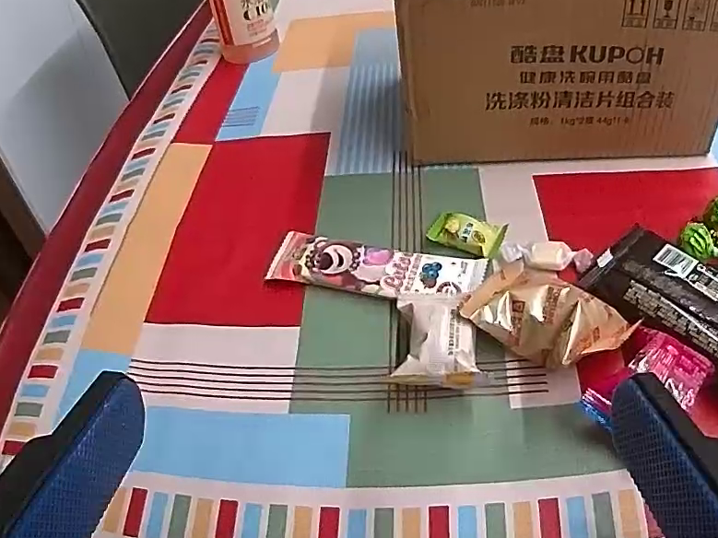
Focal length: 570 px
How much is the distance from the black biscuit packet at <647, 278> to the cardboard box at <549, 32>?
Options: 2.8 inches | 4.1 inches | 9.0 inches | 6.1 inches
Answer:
6.1 inches
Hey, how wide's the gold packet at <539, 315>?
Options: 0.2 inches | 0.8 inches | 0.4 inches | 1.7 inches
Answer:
1.7 inches
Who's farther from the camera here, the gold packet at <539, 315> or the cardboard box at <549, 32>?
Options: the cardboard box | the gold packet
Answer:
the cardboard box
